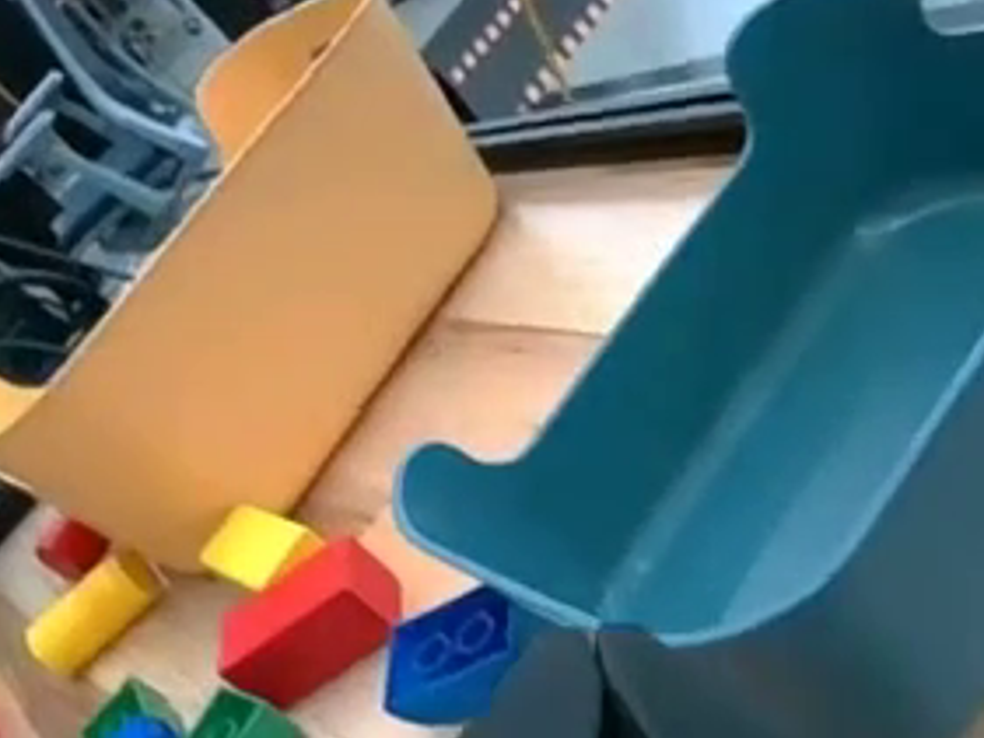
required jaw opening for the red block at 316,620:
3.8 cm
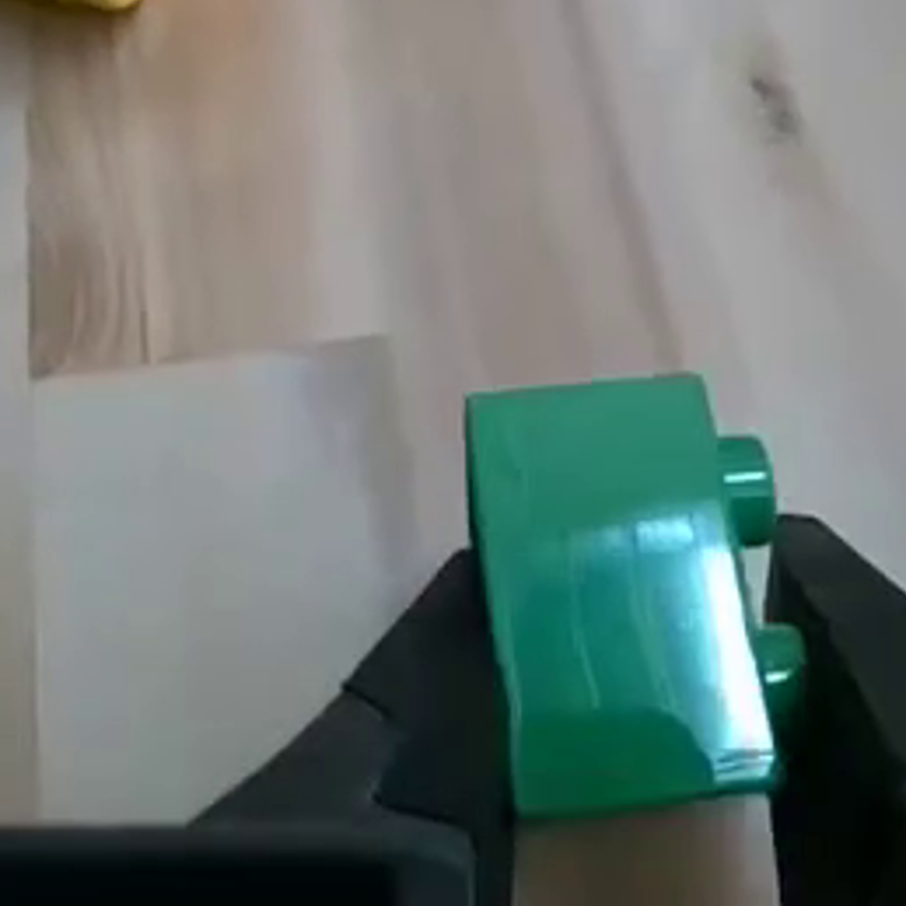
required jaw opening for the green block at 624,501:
1.8 cm
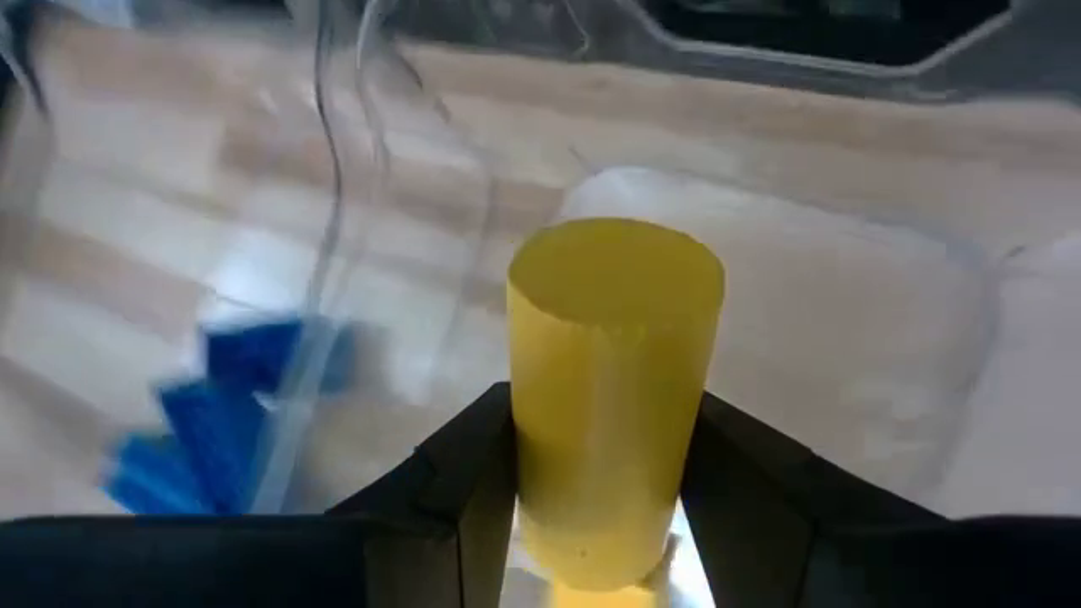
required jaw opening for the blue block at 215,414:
3.5 cm
